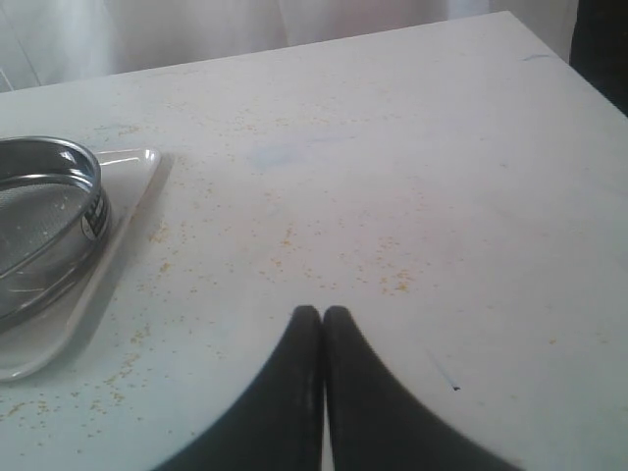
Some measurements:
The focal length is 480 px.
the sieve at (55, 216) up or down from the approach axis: Down.
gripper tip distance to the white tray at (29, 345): 28.2 cm.
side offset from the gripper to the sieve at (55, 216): Left: 22.2 cm.
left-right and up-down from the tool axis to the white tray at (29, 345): Left: 18.7 cm, then down: 12.0 cm.
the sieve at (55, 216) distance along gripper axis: 30.0 cm.
